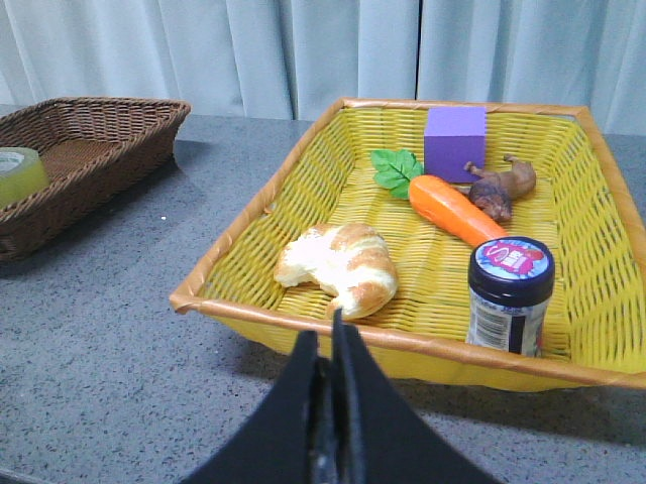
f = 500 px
> Pixel 435,230 vs pixel 156,449: is the first one farther from the camera? Answer yes or no.
Yes
> how far away is pixel 88,419 from the camera in this shot
About 0.317 meters
> Please tell me the depth of pixel 457,464 as seen from the camera.
About 0.064 meters
> pixel 566,231 further than 0.2 meters from cam
Answer yes or no.
Yes
> From where this photo was taken, how far away is pixel 276,392?
About 0.085 meters
> What's the 3D distance pixel 457,464 to pixel 435,230?
About 0.420 meters
> What distance separates pixel 83,378 from the camera?
About 0.347 meters
